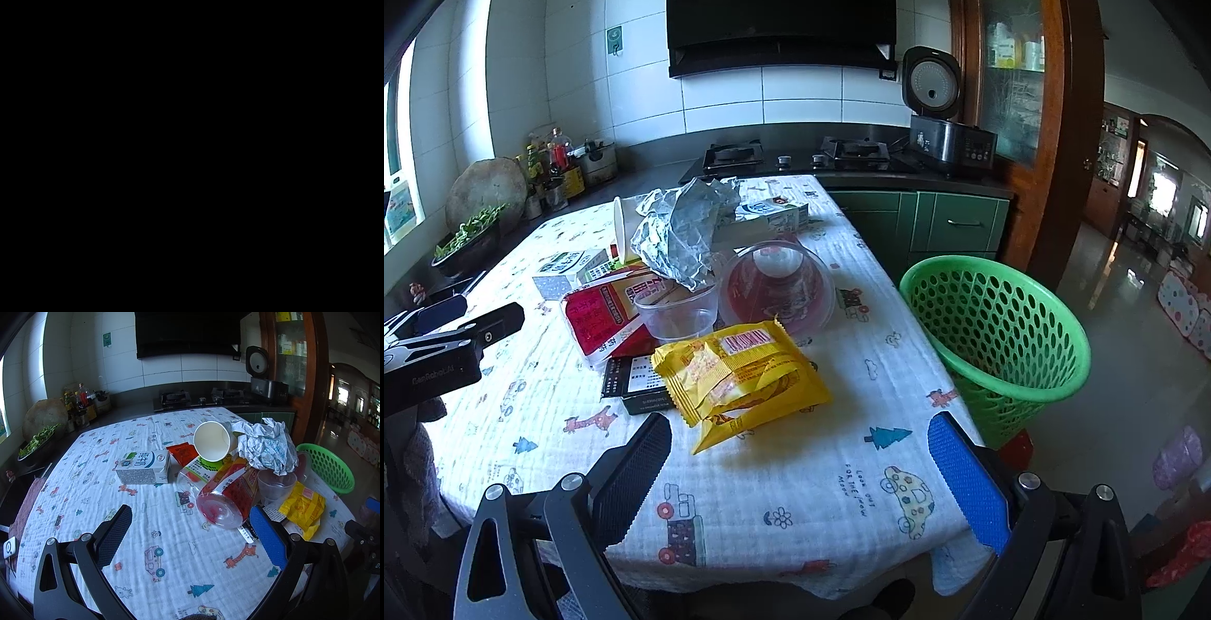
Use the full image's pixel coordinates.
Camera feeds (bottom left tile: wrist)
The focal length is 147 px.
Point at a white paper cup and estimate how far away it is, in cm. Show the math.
Location: (214, 444)
Endpoints: (207, 421), (222, 460)
Apparent span = sqrt((222 - 207)**2 + (460 - 421)**2) = 42 px
Actual span ~ 6.7 cm
Depth = focal length * actual span / apparent span = 147 * 6.7 / 42 = 23.4 cm
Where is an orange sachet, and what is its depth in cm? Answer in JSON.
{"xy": [182, 454], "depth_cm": 32.6}
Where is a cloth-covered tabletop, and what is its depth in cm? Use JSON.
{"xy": [147, 549], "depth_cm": 17.8}
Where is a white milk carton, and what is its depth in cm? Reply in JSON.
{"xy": [144, 466], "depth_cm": 26.7}
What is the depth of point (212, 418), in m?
0.589
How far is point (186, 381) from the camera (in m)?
1.127
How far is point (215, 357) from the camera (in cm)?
103.9
